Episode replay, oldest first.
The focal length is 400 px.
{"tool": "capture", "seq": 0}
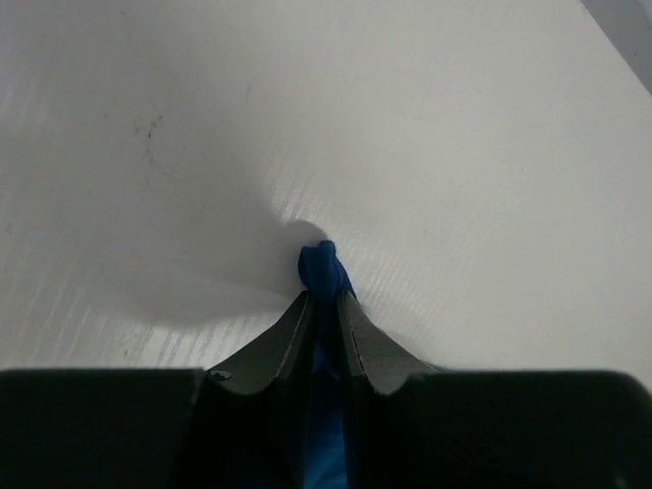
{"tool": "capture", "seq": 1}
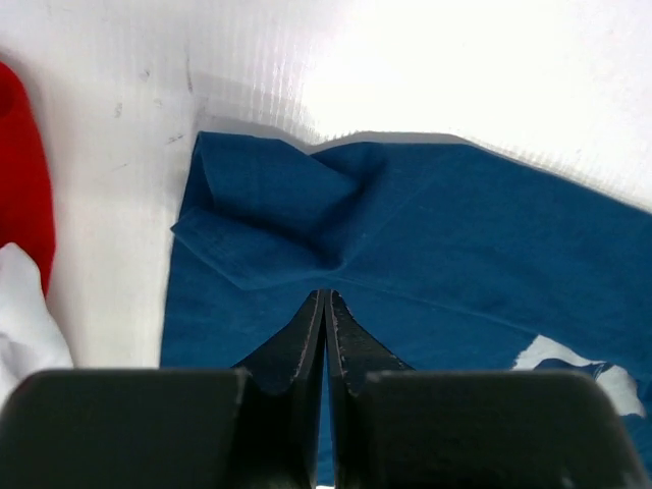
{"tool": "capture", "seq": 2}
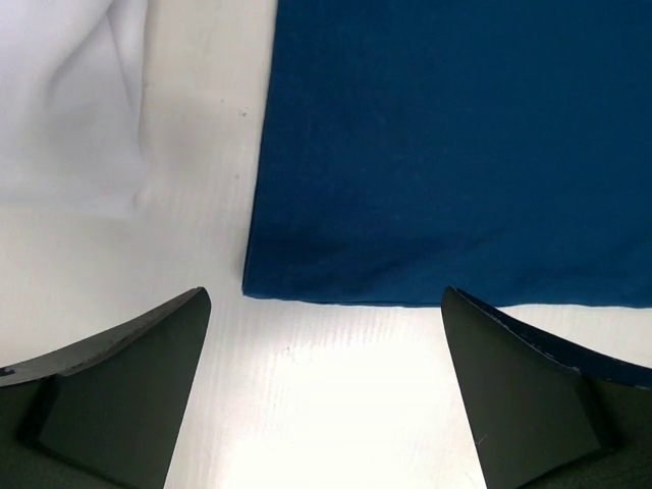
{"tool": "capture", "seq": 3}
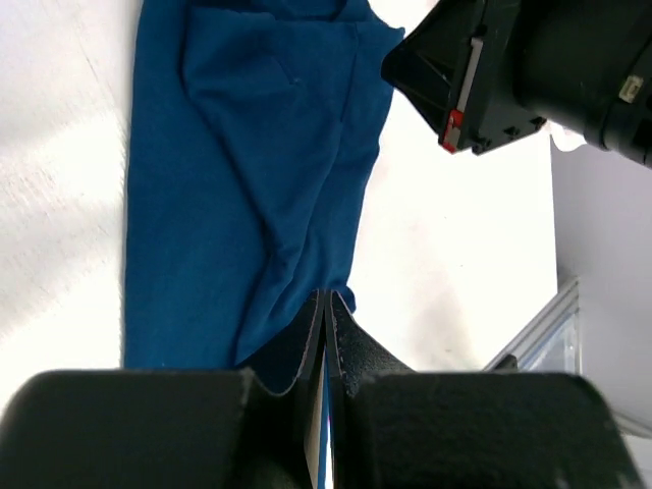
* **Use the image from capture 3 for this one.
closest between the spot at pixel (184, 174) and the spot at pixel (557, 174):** spot at pixel (184, 174)
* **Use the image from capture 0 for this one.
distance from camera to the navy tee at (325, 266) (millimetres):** 137
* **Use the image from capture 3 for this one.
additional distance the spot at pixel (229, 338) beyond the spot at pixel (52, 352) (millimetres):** 61
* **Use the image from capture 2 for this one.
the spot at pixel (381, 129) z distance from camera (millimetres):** 221
